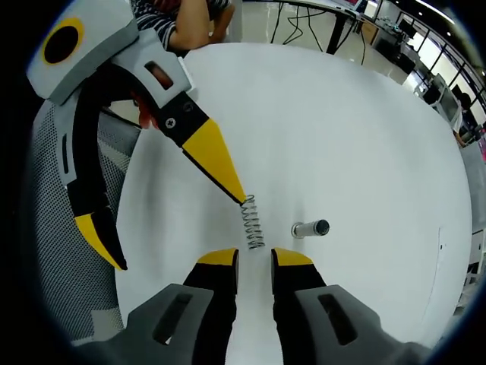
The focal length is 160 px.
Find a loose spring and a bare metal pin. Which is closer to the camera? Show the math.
Loose spring: pixel (253, 223), depth ≈ 15.5 cm
Bare metal pin: pixel (310, 228), depth ≈ 10.9 cm
Depths: 10.9 < 15.5
Answer: bare metal pin
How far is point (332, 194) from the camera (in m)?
0.165
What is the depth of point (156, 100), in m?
0.067
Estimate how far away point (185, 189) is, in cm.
16.8
